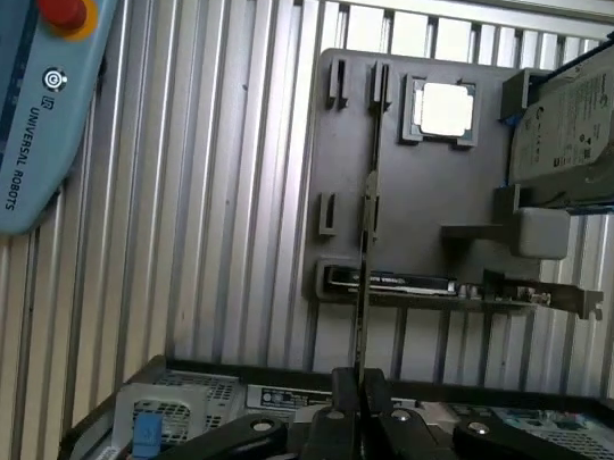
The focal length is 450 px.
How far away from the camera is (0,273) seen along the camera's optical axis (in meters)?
0.38

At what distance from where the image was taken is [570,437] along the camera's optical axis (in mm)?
320

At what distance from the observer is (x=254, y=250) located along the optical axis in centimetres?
38.6

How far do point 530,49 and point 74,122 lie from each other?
387 mm

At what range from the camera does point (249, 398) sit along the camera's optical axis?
1.203 feet

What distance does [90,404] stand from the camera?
1.231 feet

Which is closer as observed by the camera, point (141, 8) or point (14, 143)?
point (14, 143)

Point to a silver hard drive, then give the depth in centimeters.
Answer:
[577, 123], 29.7 centimeters

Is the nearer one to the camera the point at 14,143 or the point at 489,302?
the point at 489,302

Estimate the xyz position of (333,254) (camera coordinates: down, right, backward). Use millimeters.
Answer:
(21, 23, -380)

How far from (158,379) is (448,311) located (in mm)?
252

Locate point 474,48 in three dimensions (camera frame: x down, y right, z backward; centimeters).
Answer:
(-16.3, 15.0, -40.2)

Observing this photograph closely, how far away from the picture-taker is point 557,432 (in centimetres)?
33.0

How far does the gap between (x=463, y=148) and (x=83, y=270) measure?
34.1 cm

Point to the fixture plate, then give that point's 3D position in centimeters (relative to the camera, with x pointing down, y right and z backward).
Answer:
[423, 201], at (-2.4, 10.0, -38.4)

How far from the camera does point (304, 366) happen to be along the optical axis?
0.39m

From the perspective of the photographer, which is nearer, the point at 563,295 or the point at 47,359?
the point at 563,295

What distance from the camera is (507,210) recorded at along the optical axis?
14.04 inches

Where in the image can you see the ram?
[363,259]

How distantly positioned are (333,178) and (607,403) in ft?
1.01

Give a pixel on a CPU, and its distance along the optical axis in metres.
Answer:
(448, 109), 0.372 metres

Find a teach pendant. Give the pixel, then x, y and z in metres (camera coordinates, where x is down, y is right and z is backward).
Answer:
(14, 88), at (-0.105, -0.216, -0.338)
